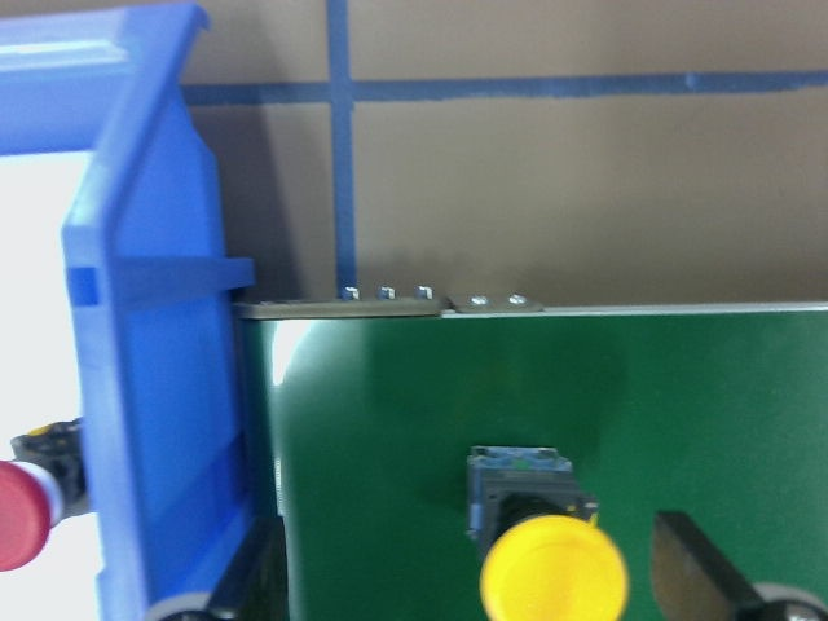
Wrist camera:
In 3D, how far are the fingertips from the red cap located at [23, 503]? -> Approximately 145mm.
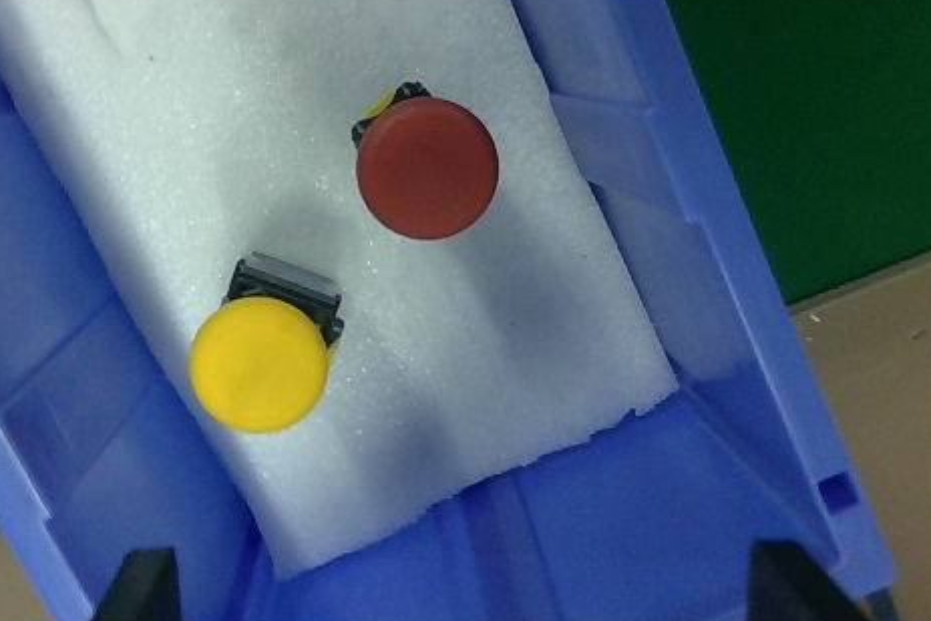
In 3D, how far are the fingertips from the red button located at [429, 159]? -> Approximately 118mm.
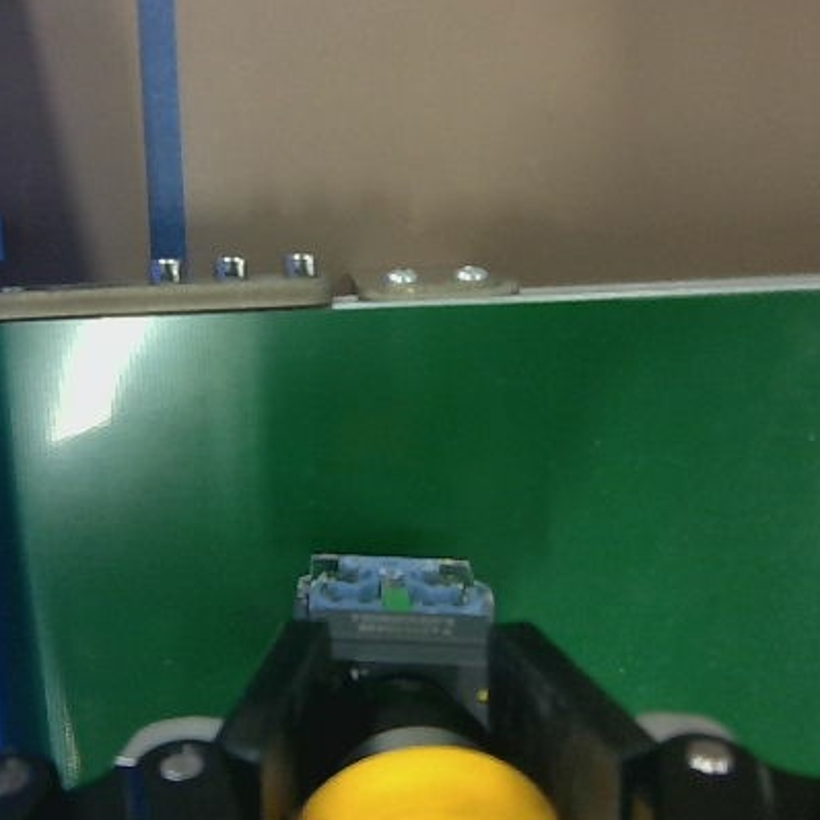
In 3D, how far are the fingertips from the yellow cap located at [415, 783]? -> Approximately 46mm.
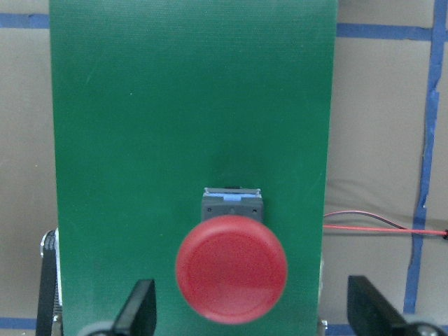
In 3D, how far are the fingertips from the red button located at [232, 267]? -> Approximately 29mm.
